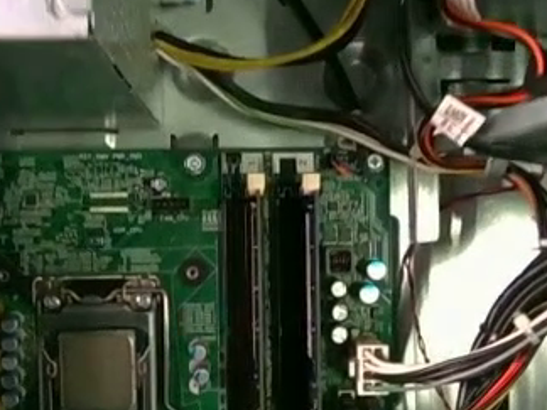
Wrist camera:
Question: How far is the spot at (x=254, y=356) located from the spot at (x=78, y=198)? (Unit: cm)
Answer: Just about 9.4 centimetres.

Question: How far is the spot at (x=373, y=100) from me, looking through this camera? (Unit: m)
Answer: 0.284 metres.

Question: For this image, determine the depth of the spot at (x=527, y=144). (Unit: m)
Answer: The camera is 0.210 metres from the spot at (x=527, y=144).

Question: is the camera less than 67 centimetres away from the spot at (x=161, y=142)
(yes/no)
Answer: Yes.

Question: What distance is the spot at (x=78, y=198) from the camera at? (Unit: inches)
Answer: It's 10.4 inches away.

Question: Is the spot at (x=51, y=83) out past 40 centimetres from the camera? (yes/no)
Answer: No.

